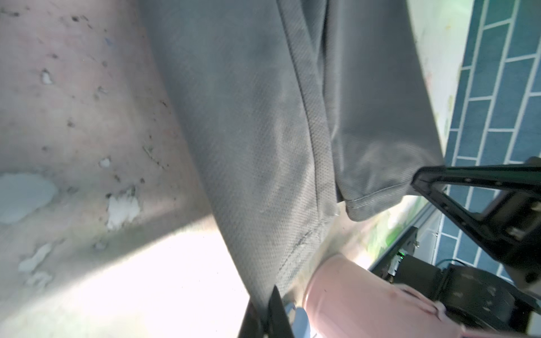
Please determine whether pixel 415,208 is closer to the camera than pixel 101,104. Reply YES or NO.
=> NO
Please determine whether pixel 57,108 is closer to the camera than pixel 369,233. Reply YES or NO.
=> YES
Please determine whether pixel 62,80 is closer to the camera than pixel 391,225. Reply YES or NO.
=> YES
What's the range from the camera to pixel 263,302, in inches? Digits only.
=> 3
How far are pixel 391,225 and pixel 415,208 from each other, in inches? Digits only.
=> 5
